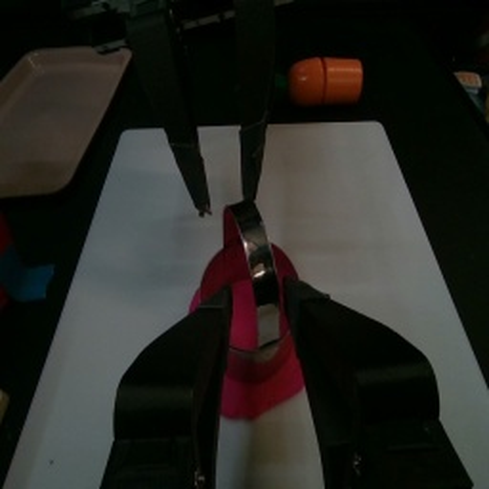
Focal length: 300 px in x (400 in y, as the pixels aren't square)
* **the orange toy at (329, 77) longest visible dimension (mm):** 72
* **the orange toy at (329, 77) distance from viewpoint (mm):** 289
